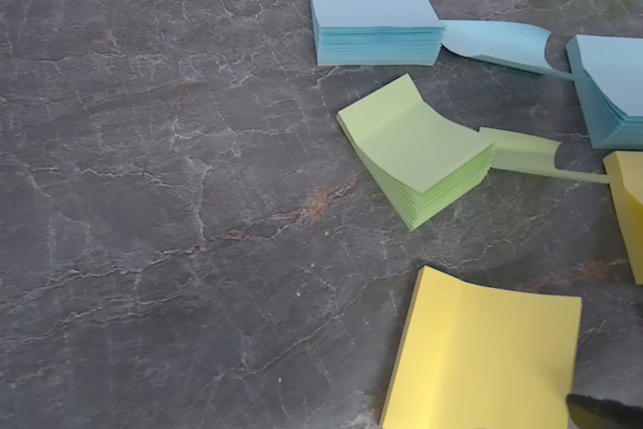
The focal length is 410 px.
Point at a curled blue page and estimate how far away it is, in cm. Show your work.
Pixel: (501, 42)
Opposite edges: (504, 65), (514, 22)
Apparent size = √((514 - 504)² + (65 - 22)²) = 44 px
Real size ≈ 3.0 cm
Distance = focal length × real size / apparent size = 410 × 3.0 / 44 = 28.0 cm
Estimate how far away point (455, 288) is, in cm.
21.1
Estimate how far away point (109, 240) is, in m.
0.202
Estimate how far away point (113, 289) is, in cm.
19.6
